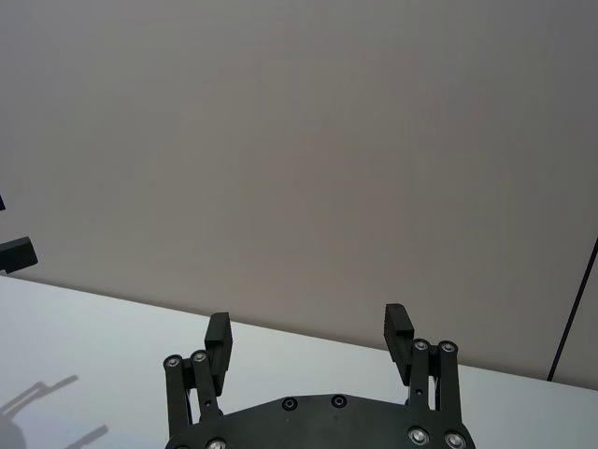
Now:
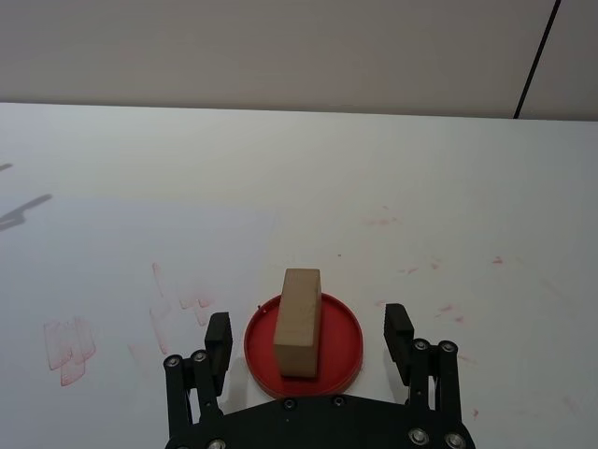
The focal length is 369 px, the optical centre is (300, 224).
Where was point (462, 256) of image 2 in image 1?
out of view
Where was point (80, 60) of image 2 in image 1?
[150, 269]
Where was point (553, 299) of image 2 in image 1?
out of view
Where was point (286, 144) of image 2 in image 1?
[321, 385]
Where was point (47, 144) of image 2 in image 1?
[104, 351]
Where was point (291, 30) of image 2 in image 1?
[336, 277]
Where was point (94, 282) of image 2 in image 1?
out of view
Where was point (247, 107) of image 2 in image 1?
[287, 327]
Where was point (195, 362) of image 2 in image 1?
on the gripper
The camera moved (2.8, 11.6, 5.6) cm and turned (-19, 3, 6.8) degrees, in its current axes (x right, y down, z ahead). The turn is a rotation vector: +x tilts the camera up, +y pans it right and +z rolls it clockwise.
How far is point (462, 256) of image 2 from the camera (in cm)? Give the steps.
Match in image 1: out of view, so can't triangulate
Estimated depth ≈ 26.7 cm
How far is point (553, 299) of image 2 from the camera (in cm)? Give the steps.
Match in image 1: out of view, so can't triangulate
Estimated depth ≈ 23.9 cm
